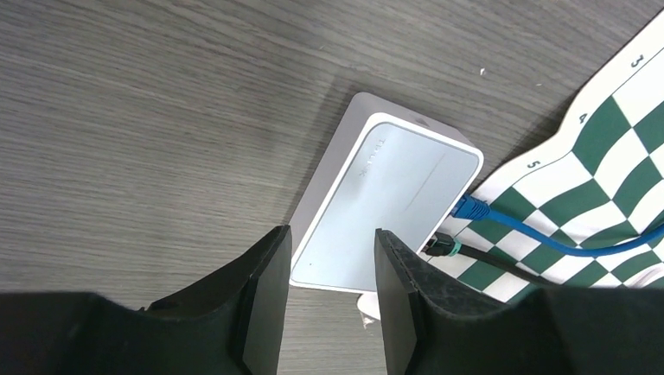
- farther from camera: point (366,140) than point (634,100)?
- No
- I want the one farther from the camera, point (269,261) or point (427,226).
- Point (427,226) is farther.
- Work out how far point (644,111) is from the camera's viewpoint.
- About 21.5 centimetres.
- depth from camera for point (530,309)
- Around 3.5 centimetres.
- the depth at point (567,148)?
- About 21.4 centimetres.
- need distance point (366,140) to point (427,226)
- roughly 6.7 centimetres
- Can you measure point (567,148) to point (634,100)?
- Looks like 4.4 centimetres.
